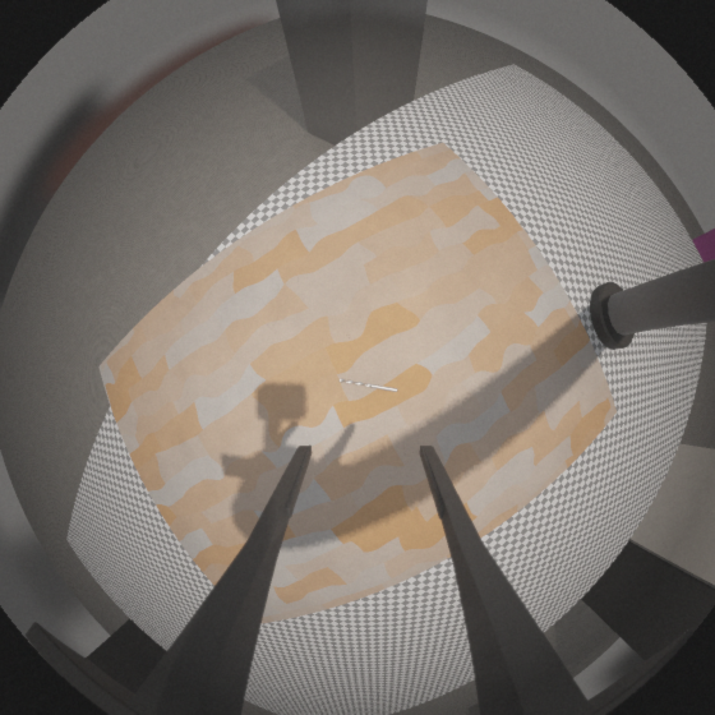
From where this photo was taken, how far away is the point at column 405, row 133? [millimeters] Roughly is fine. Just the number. 283
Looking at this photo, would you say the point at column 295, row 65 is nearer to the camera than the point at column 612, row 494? nope
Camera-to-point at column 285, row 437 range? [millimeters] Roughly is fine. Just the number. 254
